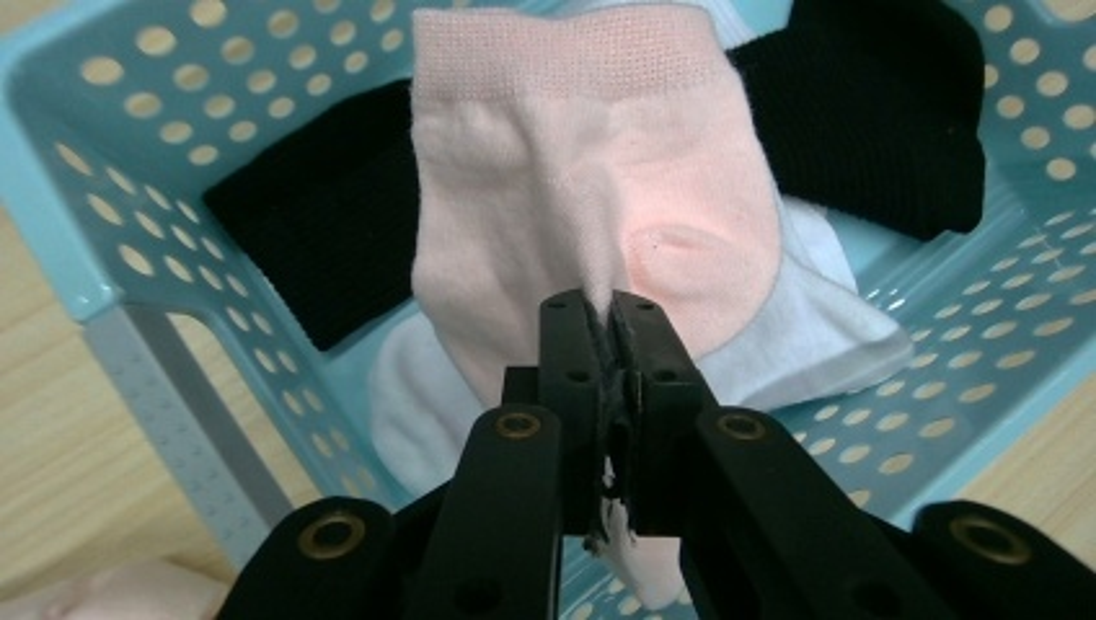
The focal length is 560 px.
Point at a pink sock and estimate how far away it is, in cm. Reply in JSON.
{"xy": [595, 176], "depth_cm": 12.3}
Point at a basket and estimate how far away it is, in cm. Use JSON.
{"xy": [158, 89], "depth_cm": 15.5}
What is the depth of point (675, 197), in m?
0.136
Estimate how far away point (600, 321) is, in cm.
11.5
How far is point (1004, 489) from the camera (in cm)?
21.7
